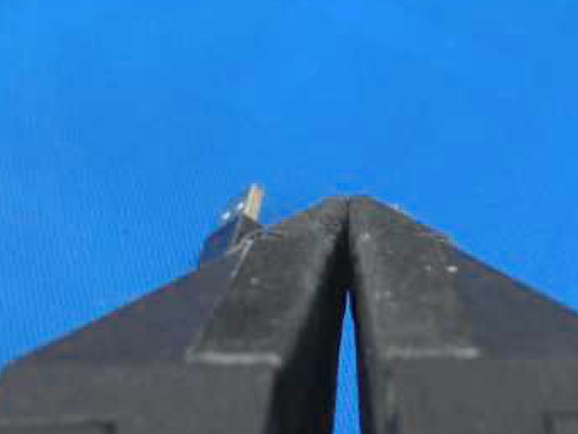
Tell me which of the point at x=75, y=417 and the point at x=127, y=263 is more distant from the lens. Answer: The point at x=127, y=263
Between the point at x=127, y=263 and the point at x=16, y=92, how far is it? Report lengths in inches. Answer: About 2.4 inches
Along the viewing direction, how far away is the point at x=478, y=0? Report lengths in inches. Answer: About 13.7 inches
which one is more distant the point at x=548, y=16 or the point at x=16, y=92 Answer: The point at x=548, y=16
Which one is more distant from the lens: the point at x=5, y=94 or the point at x=161, y=375? Answer: The point at x=5, y=94
How far apart, point to point, are the point at x=478, y=0 and the point at x=548, y=16? Report lengths in inches. Answer: About 0.9 inches
